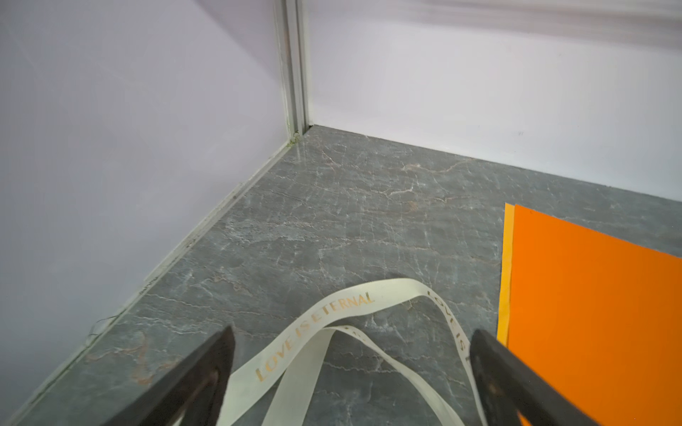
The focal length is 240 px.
Prompt: Distance from the end of the fingers to the cream ribbon at column 332, row 317, please. (in mm)
It may not be in the frame, in which case answer null.
Response: 110

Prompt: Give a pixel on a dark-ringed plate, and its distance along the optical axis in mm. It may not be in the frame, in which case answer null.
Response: null

